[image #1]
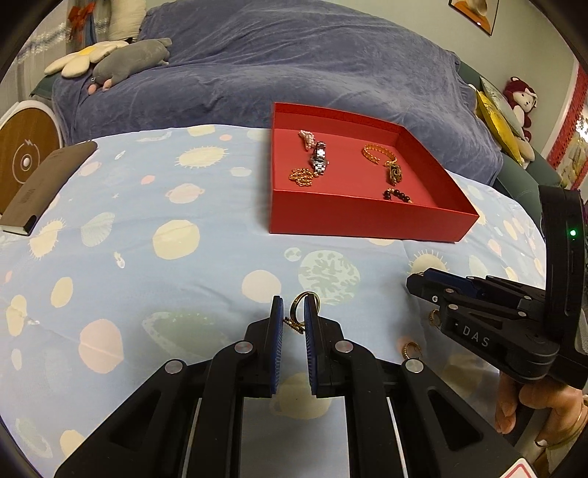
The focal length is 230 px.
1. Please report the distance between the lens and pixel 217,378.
Roughly 0.056 meters from the viewpoint.
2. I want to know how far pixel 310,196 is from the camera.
Somewhere near 0.172 meters.
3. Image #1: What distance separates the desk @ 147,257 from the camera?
0.164 meters from the camera.
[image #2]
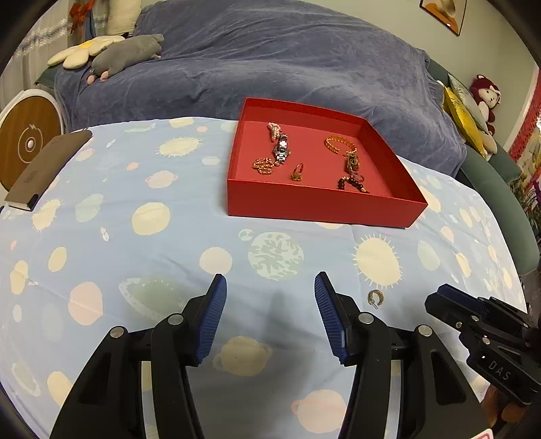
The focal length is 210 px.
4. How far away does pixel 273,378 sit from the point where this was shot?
I'd estimate 0.128 meters.
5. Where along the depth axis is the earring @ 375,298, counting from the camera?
0.182 meters or so.
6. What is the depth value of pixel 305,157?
0.305 meters.
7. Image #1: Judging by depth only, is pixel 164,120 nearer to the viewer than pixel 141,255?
No
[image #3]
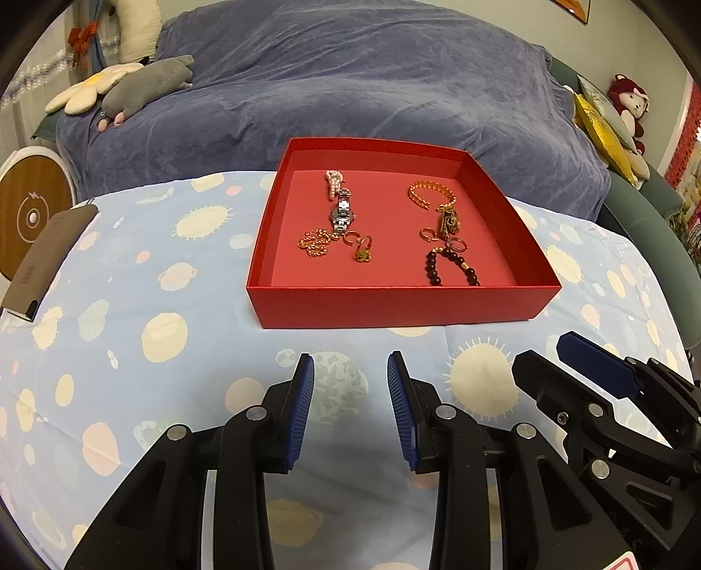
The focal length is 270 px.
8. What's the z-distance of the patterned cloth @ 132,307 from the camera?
I'd estimate 0.187 meters.
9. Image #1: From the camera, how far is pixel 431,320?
Its depth is about 0.171 meters.
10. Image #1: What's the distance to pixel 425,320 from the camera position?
0.171 meters or so.
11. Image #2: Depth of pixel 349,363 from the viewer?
0.064 meters or so.
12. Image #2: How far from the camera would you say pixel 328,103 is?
Maybe 0.671 meters.
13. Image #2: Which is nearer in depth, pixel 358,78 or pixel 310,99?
Pixel 310,99 sits closer.
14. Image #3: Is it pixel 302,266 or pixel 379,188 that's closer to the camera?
Pixel 302,266, by the look of it.
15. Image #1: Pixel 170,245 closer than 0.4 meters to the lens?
Yes
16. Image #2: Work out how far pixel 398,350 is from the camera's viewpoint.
About 0.061 meters.
